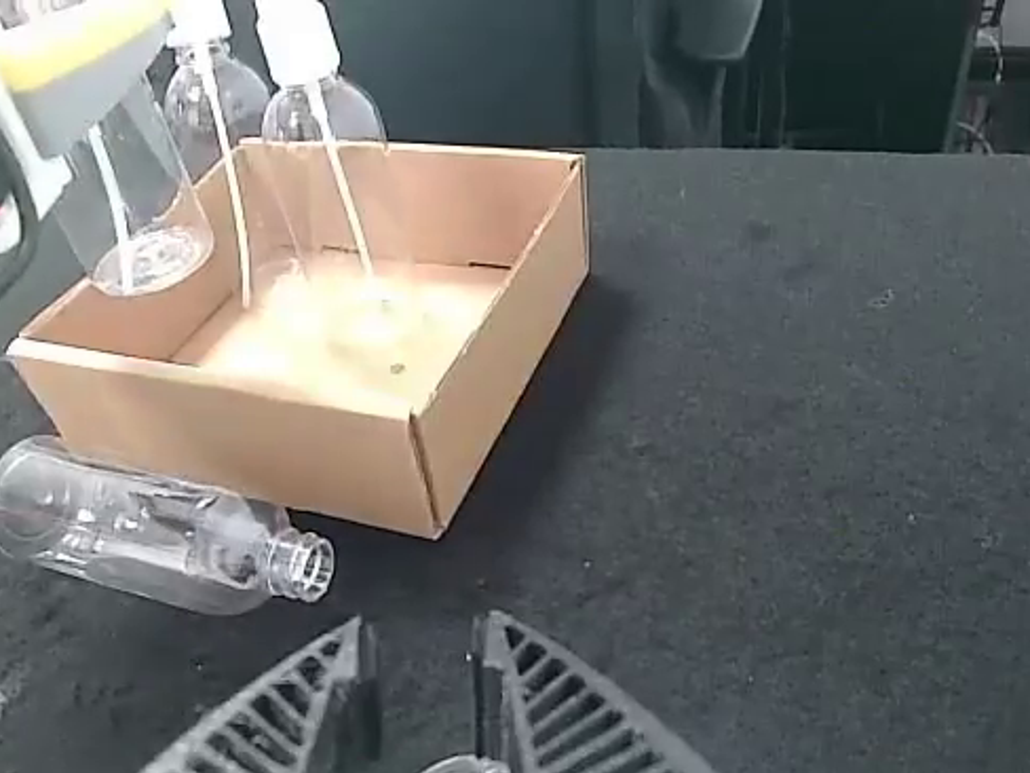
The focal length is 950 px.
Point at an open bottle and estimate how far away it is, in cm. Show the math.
Pixel: (146, 526)
Endpoints: (139, 595), (174, 480)
Span in the image = √((174 − 139)² + (595 − 480)²) = 120 px
Physical span ≈ 3.6 cm
Depth = focal length × physical span ÷ span in the image = 950 × 3.6 ÷ 120 = 28.5 cm
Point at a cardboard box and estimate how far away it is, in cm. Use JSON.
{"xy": [418, 453], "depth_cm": 25.8}
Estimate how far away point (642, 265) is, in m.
0.36
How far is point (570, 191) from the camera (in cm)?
32.3
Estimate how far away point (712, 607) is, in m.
0.25
